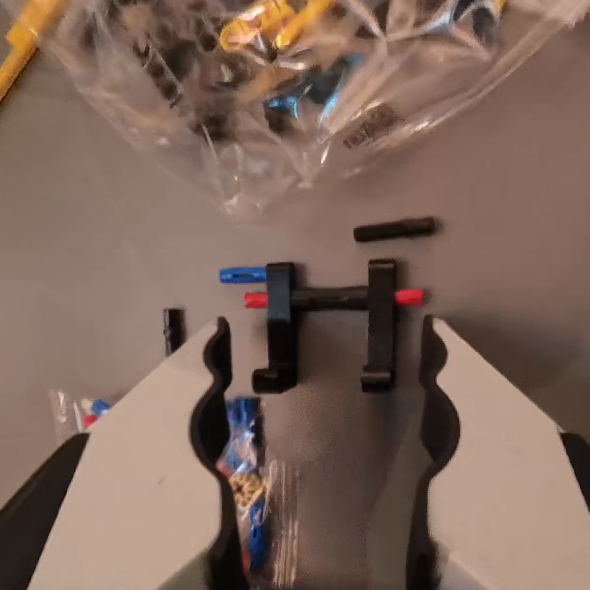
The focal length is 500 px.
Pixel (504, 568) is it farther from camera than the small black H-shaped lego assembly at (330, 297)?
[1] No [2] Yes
1
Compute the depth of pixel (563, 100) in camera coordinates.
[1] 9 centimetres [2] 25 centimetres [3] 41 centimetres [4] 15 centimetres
4
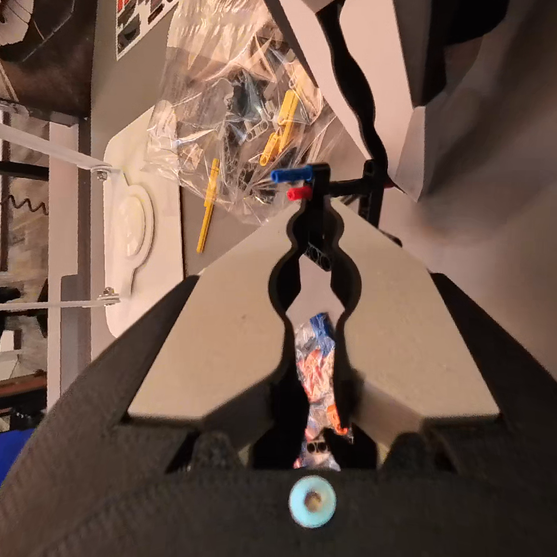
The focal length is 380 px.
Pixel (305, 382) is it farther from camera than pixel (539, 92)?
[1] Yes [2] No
1
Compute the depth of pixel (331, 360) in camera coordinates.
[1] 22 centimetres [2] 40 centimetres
1
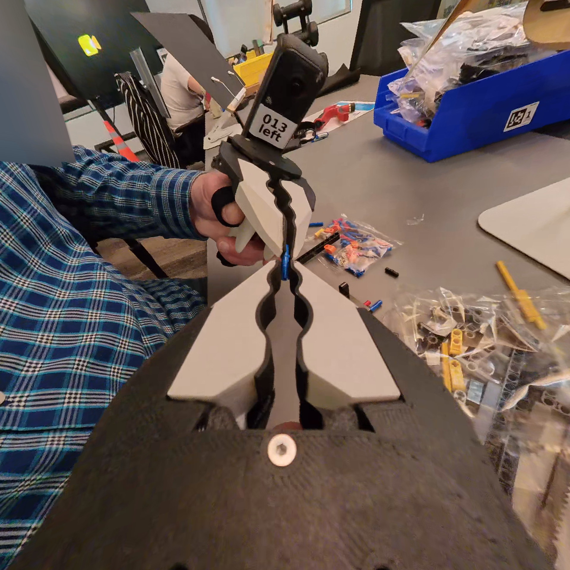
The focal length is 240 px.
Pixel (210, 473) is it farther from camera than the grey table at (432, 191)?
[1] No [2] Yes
1
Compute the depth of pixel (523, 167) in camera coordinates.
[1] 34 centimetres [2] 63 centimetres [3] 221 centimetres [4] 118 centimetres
1
